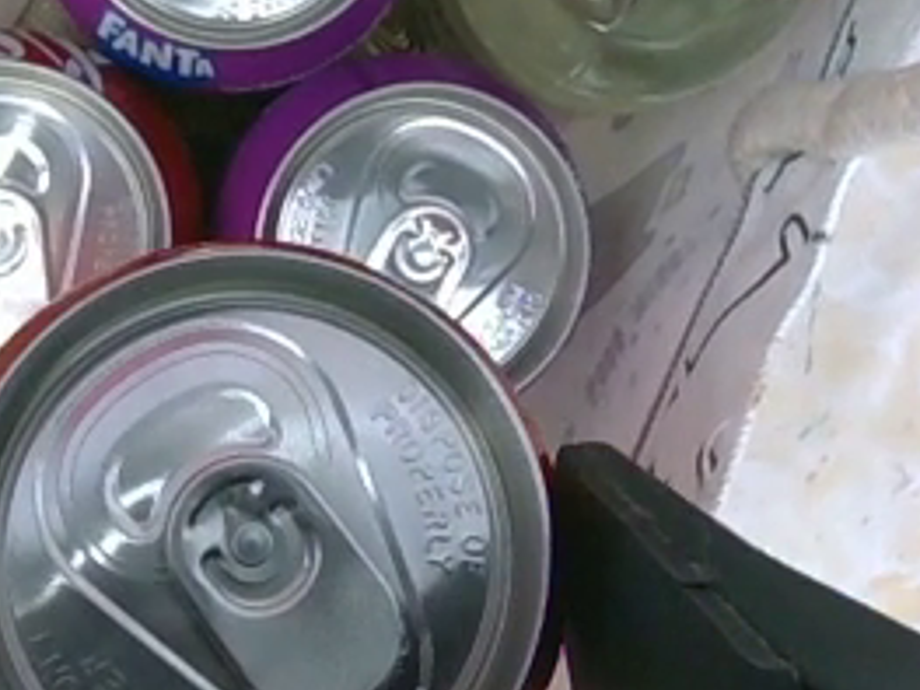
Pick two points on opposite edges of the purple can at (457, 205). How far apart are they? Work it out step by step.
Real size ≈ 5.8 cm
Edge pixels: (265, 108), (587, 271)
Apparent size = √((587 - 265)² + (271 - 108)²) = 361 px
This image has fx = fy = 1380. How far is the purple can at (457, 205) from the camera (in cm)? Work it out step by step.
Distance = focal length · real size / apparent size = 1380 · 5.8 / 361 = 22.2 cm
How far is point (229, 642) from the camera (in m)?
0.125
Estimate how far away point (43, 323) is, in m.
0.129
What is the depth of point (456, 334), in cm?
13.0
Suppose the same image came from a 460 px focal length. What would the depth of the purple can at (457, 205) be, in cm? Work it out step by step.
Distance = focal length · real size / apparent size = 460 · 5.8 / 361 = 7.4 cm
